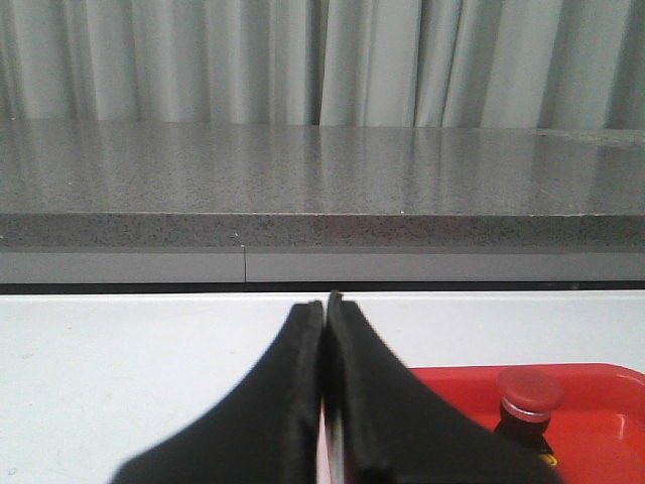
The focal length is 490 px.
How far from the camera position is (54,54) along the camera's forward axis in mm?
1104

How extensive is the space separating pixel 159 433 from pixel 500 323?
0.35 meters

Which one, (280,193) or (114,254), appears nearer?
(114,254)

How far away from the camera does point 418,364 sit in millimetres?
455

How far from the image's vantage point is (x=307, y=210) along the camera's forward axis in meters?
0.56

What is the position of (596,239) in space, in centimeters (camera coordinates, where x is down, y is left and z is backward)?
(2.3, -31.2, -57.0)

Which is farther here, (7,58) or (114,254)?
(7,58)

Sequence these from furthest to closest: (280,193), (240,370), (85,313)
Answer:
(280,193) > (85,313) > (240,370)

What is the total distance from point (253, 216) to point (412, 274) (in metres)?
0.20

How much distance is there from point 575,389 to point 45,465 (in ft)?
1.29

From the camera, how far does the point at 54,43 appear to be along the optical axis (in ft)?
3.60

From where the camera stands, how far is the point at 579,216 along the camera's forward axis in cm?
56.0

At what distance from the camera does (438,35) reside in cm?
115.1

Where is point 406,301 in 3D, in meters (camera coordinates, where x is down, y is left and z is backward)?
(0.094, -0.095, -0.565)

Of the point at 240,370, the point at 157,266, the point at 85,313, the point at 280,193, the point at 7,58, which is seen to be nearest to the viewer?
the point at 240,370

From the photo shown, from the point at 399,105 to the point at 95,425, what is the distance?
997 mm

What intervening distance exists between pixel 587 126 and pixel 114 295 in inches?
46.73

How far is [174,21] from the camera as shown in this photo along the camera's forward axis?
3.653ft

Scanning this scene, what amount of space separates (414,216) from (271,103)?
742 millimetres

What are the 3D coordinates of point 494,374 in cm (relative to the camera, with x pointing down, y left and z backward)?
(12.2, -13.5, -39.2)

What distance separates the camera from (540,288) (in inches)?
23.78

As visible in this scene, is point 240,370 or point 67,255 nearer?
point 240,370

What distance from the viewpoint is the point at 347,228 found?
0.55 meters
